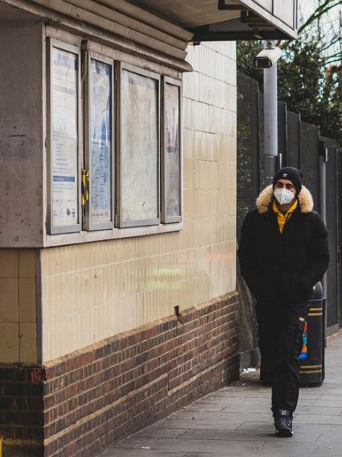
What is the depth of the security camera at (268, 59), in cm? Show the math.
Endpoints: (254, 58), (280, 57)
Physical size ≈ 25.1 cm
Size in pixels = √((280 − 254)² + (58 − 57)²) = 26 px
Focal length ≈ 1230 px
Distance from the camera = focal length × physical size ÷ size in pixels = 1230 × 25.1 ÷ 26 = 1187.4 cm
